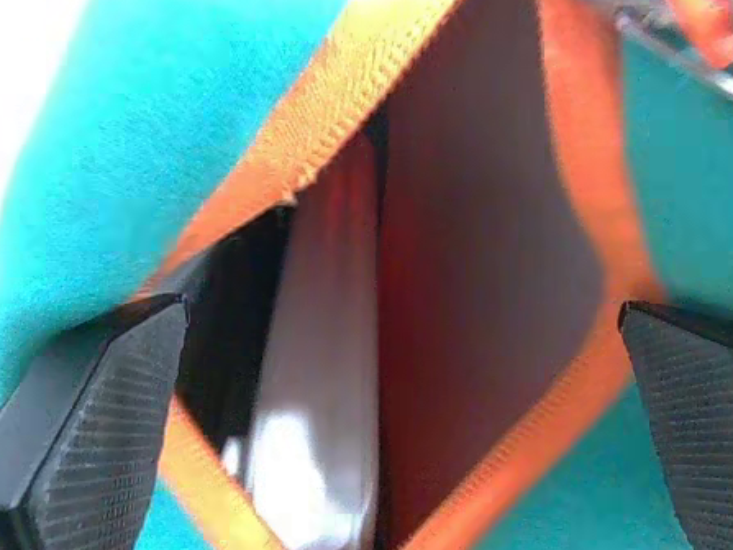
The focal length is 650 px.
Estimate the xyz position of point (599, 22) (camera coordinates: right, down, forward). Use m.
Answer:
(0.027, -0.029, 0.075)

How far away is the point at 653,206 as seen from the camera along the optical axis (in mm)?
86

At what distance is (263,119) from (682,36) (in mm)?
48

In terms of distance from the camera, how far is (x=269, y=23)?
2.88 inches

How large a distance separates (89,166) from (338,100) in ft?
0.10

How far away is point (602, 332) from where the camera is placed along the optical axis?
101 millimetres

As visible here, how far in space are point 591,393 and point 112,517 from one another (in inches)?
2.79

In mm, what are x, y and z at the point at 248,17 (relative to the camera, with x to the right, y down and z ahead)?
(-13, -29, 72)

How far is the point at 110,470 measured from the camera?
0.07 meters

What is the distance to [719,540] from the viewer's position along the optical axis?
0.08 meters

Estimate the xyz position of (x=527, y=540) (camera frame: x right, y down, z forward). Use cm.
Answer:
(2.8, 4.6, 11.1)

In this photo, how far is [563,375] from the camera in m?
0.11

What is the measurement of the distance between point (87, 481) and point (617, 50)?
0.250 ft

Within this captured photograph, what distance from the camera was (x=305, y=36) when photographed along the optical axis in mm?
75

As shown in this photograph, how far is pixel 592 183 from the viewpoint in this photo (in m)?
0.09

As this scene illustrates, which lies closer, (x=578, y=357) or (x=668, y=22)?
(x=668, y=22)

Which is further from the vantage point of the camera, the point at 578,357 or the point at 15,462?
the point at 578,357

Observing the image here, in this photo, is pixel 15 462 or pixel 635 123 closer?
pixel 15 462

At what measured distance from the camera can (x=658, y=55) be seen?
73mm

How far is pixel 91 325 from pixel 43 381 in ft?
0.04

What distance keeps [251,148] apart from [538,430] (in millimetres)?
64
